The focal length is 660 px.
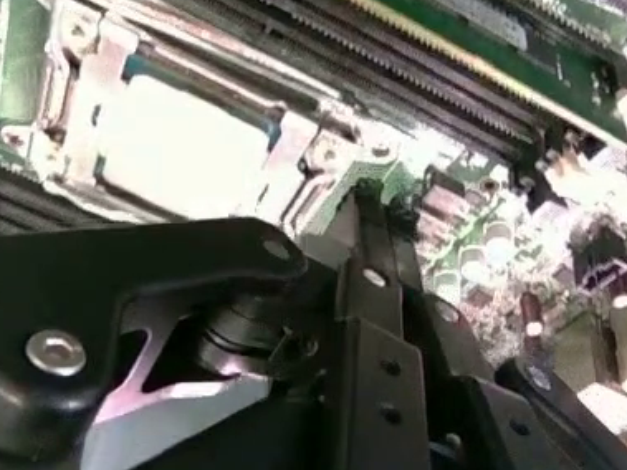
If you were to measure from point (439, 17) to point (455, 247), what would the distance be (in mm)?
92

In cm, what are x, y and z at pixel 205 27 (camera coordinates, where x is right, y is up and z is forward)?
(-2.6, 5.0, 16.0)

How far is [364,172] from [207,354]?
8.8 cm

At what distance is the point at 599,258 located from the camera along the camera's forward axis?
18.5cm

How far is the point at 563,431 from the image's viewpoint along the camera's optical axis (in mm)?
104

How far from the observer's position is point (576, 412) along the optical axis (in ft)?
0.365

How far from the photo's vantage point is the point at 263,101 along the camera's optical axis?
0.170 meters

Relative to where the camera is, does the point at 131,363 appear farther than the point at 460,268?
No

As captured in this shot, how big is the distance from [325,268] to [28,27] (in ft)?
0.350

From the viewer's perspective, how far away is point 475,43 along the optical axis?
12.4 centimetres

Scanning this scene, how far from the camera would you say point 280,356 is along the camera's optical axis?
109mm

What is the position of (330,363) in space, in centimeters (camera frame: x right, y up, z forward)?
(0.2, -1.8, 9.0)

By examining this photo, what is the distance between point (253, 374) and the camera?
0.372 feet

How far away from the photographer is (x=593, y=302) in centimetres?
20.9

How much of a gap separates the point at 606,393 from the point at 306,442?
0.148 metres

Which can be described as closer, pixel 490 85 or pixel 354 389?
pixel 354 389

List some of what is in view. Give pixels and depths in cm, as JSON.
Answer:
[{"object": "cover", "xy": [63, 95], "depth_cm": 17.8}, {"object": "cpu", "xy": [182, 144], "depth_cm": 18.0}]

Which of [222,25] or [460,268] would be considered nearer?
[222,25]
